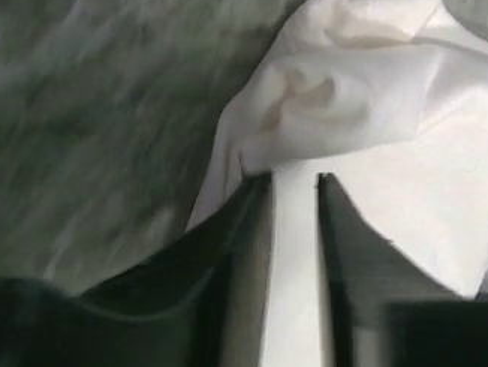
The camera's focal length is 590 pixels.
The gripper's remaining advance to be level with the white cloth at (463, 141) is 3.7 cm.
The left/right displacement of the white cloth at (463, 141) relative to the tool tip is 5.4 cm to the right.
